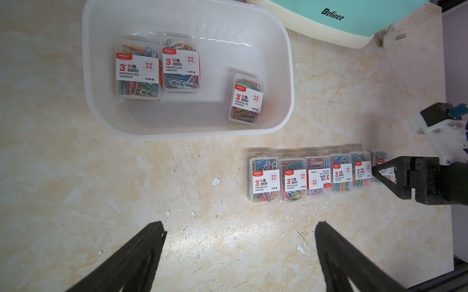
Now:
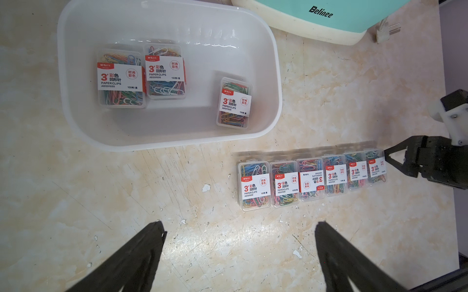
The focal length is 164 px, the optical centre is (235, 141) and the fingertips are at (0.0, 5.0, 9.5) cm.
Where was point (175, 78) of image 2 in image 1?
[191, 72]
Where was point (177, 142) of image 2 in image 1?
[190, 134]
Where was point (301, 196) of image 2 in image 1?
[308, 192]
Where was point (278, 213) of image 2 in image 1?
[284, 209]
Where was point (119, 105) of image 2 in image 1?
[135, 96]
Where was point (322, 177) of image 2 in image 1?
[329, 174]
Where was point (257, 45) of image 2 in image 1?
[271, 44]
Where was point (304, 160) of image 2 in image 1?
[312, 158]
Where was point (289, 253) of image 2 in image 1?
[293, 249]
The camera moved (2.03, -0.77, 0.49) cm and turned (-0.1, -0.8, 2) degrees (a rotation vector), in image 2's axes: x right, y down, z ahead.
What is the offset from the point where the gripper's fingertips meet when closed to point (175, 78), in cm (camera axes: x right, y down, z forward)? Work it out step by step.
Match in image 1: (191, 72)
Lens distortion: small
With the camera's turn undone = (191, 72) rotated by (0.1, 0.8, -2) degrees = (191, 73)
Disparity in x = 191 - 175 = 16 px
Pixels from centre = 191 - 235 = -44 px
Depth = (focal length * move right - pixels from centre * move ahead) / disparity = (164 * 2.03 - (-44) * 0.49) / 16 = (332.92 - (-21.56)) / 16 = 354.48 / 16 = 22.2 cm
Right of the camera ~ -8.1 cm
Down from the camera ~ -8.0 cm
From the fingertips = (right, down, depth) - fingertips = (-8.1, -8.0, 22.2) - (0.0, 5.0, 9.5) = (-8.1, -13.0, 12.7) cm
Is that point where the fingertips would close? no
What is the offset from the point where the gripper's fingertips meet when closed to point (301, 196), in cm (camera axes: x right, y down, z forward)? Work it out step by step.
Match in image 1: (308, 192)
Lens distortion: small
With the camera's turn undone = (308, 192) rotated by (0.1, 0.8, -2) degrees = (312, 189)
Disparity in x = 312 - 301 = 11 px
Pixels from centre = 312 - 235 = 77 px
Depth = (focal length * move right - pixels from centre * move ahead) / disparity = (164 * 2.03 - 77 * 0.49) / 11 = (332.92 - 37.73) / 11 = 295.19 / 11 = 26.8 cm
Right of the camera ~ 10.8 cm
Down from the camera ~ 8.5 cm
From the fingertips = (right, down, depth) - fingertips = (10.8, 8.5, 26.8) - (0.0, 5.0, 9.5) = (10.8, 3.5, 17.3) cm
Is that point where the fingertips would close? no
